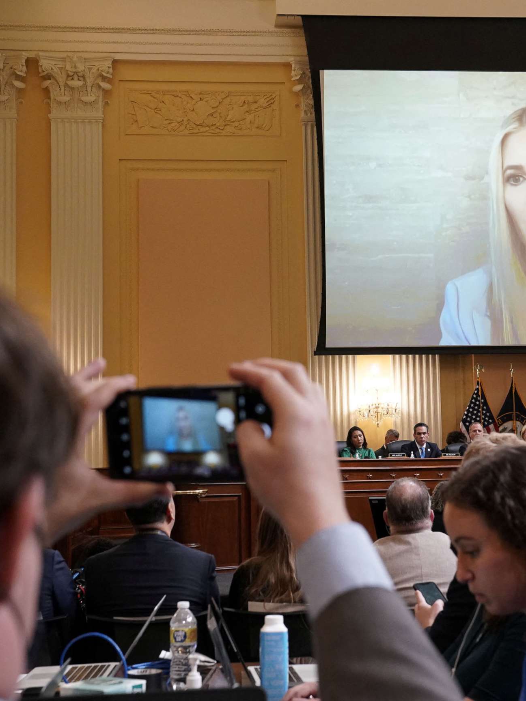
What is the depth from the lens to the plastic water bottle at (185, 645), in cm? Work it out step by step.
Edges: (183, 601), (183, 688)
Physical size across the view: about 27.0 cm
Size in pixels = 688 - 601 = 87 px
Focal length: about 930 px
Distance = focal length * physical size / size in pixels = 930 * 27.0 / 87 = 288.6 cm
